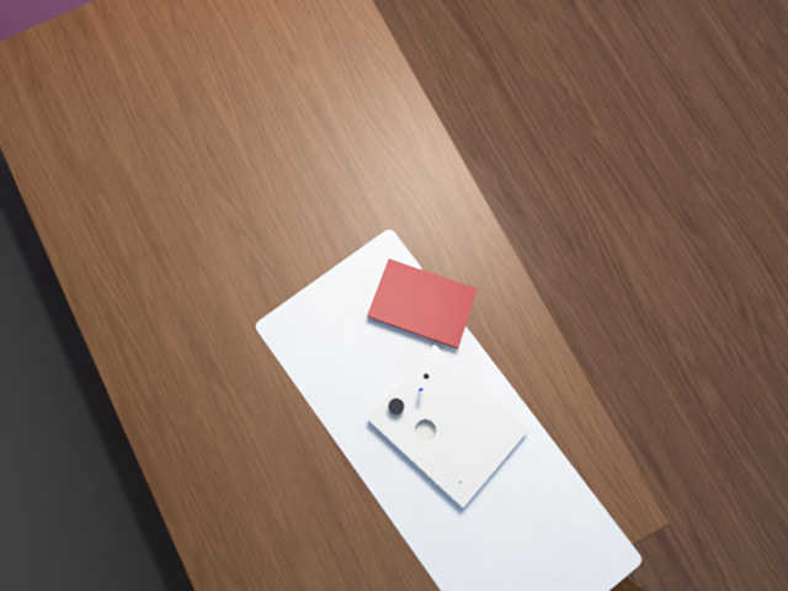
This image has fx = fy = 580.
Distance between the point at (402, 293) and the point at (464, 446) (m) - 0.236 m
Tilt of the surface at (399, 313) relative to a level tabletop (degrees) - 11 degrees
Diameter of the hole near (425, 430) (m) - 0.031 m
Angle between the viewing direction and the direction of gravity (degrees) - 10 degrees
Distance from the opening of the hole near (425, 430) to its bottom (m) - 0.016 m
